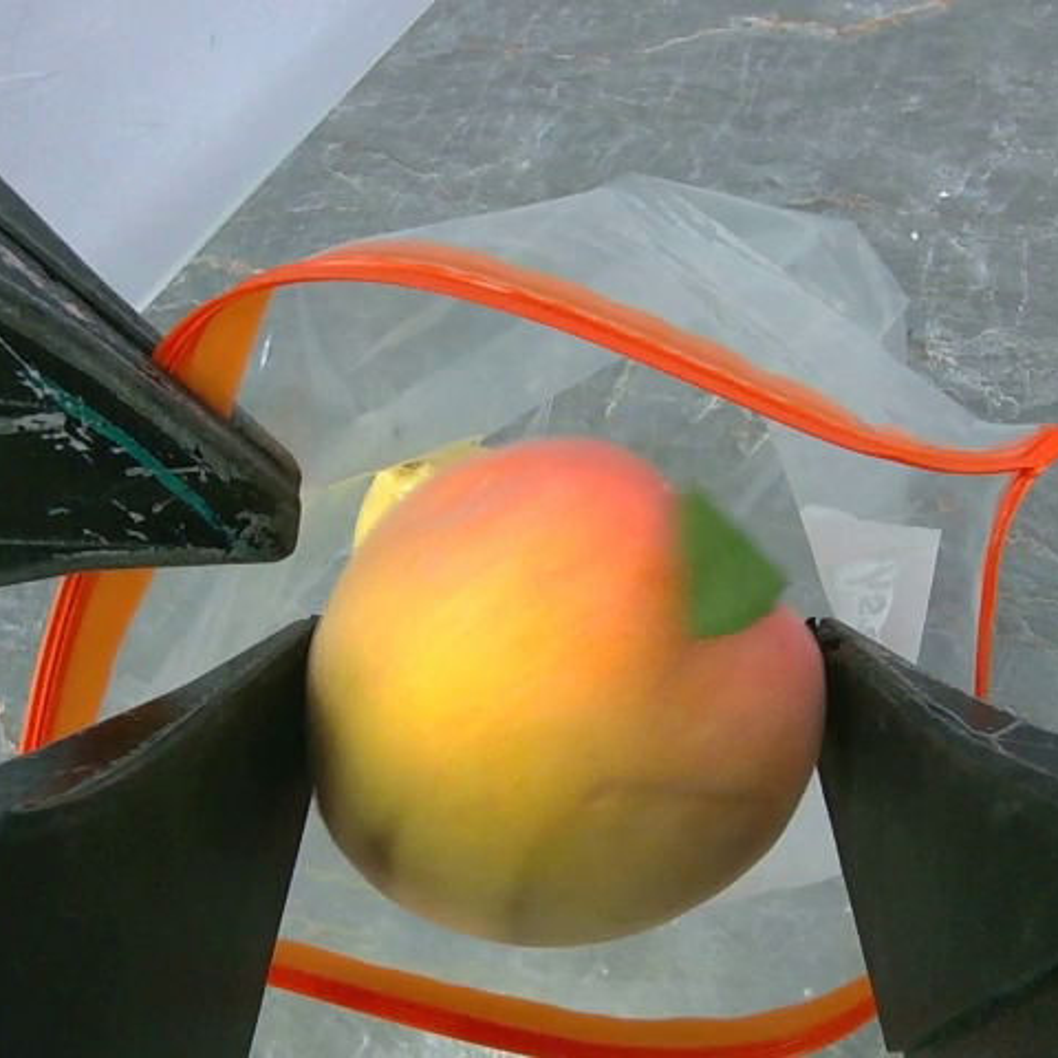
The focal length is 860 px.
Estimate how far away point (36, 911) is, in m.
0.068
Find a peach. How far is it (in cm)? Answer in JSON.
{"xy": [554, 765], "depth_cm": 10.8}
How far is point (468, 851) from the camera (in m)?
0.111
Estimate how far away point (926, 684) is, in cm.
11.0
